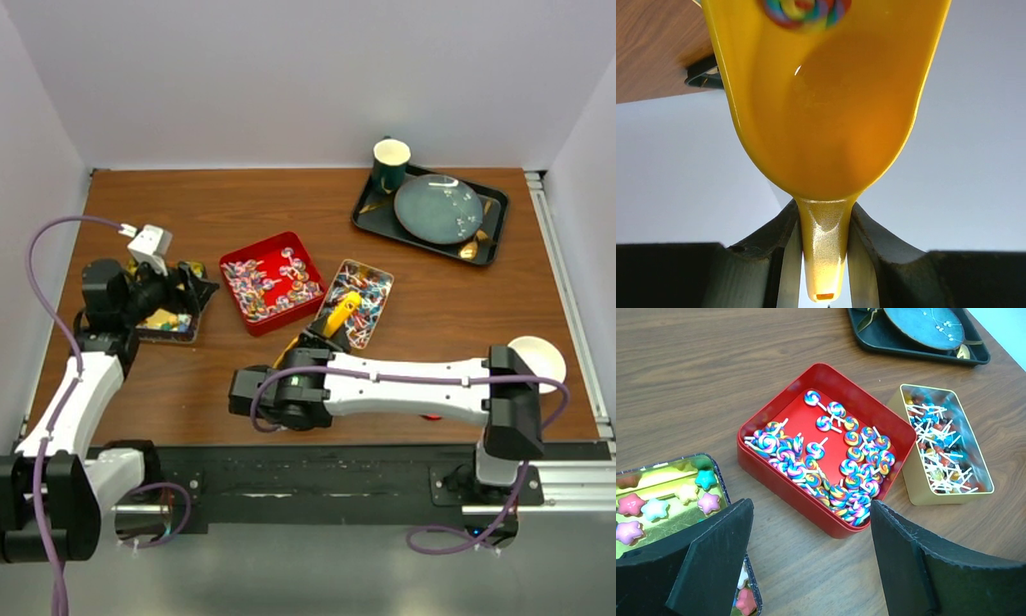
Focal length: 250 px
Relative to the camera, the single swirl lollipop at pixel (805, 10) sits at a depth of 7 centimetres.
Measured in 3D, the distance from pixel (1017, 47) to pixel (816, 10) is 62 centimetres.
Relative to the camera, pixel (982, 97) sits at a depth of 57 centimetres.
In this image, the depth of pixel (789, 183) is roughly 9 centimetres.
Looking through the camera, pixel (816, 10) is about 7 centimetres away.
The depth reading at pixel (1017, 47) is 52 centimetres.
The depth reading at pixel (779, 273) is 6 centimetres.
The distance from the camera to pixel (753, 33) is 7 centimetres.
